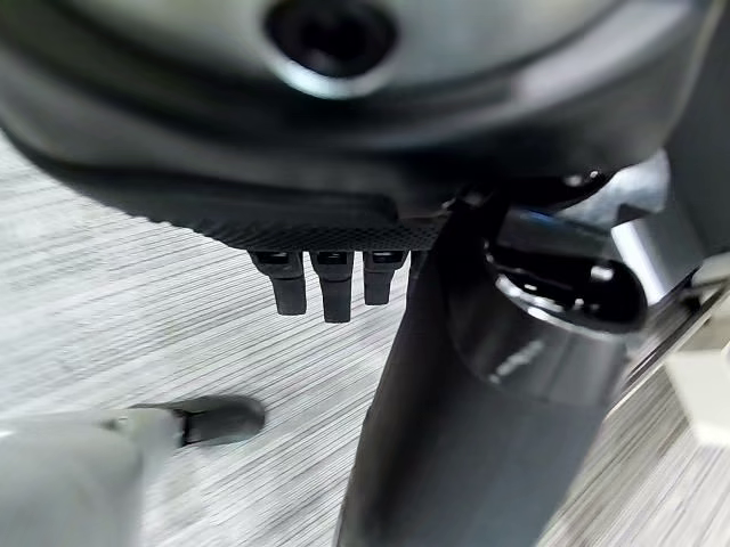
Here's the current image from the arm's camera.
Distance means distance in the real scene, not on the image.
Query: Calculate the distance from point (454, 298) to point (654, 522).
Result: about 112.3 centimetres
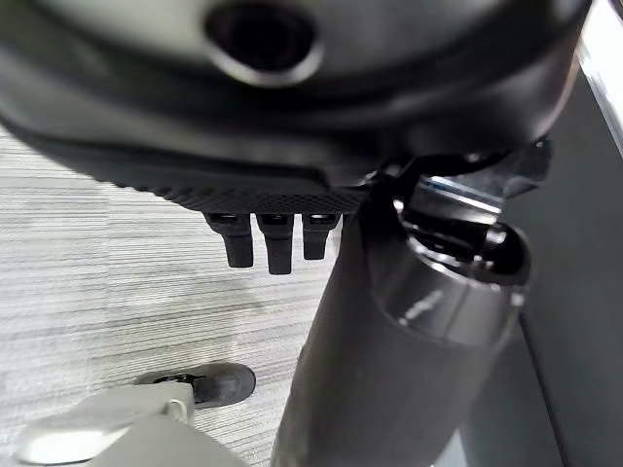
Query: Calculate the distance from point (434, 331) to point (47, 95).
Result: about 9.2 centimetres
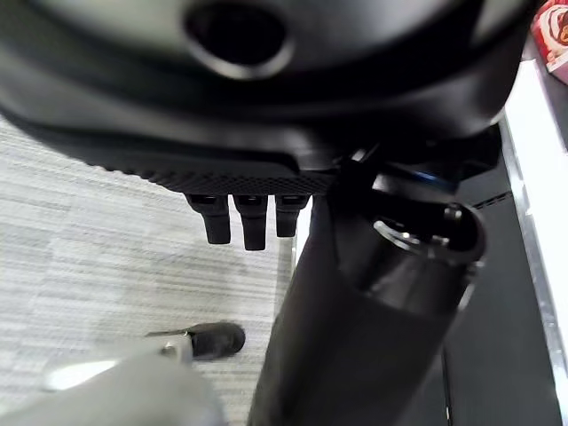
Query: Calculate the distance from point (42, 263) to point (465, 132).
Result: about 68.6 centimetres
